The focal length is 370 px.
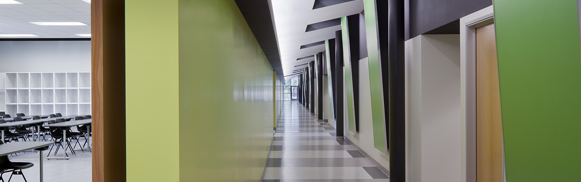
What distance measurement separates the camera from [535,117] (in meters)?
2.17

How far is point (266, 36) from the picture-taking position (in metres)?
5.60

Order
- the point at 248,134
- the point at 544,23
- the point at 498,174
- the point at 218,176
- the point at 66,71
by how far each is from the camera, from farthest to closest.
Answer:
the point at 66,71, the point at 248,134, the point at 498,174, the point at 218,176, the point at 544,23

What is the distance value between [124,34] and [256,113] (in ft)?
12.8

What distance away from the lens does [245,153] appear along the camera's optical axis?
13.3ft

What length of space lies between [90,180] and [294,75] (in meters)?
32.8

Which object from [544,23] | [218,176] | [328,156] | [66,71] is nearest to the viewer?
[544,23]

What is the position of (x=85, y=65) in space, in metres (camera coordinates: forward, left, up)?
(12.90, 7.11, 0.87)

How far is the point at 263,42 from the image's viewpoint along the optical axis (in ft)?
20.6

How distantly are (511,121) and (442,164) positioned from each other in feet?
8.10

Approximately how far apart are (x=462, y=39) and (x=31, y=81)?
13.8 m

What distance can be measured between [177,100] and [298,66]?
22.3m

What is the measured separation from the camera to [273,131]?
1296 centimetres

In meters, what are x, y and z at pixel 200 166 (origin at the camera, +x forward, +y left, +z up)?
(1.98, 0.48, -0.41)

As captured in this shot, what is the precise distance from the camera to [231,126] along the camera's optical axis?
314cm

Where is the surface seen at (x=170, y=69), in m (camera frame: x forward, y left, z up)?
(1.52, 0.49, 0.09)

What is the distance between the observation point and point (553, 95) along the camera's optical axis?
1994 millimetres

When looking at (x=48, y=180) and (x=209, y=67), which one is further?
(x=48, y=180)

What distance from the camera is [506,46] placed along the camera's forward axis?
2457 mm

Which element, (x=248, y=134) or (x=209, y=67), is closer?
(x=209, y=67)

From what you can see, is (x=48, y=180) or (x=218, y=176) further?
(x=48, y=180)

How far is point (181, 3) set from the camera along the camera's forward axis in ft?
5.23

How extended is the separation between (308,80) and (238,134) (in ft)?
69.0
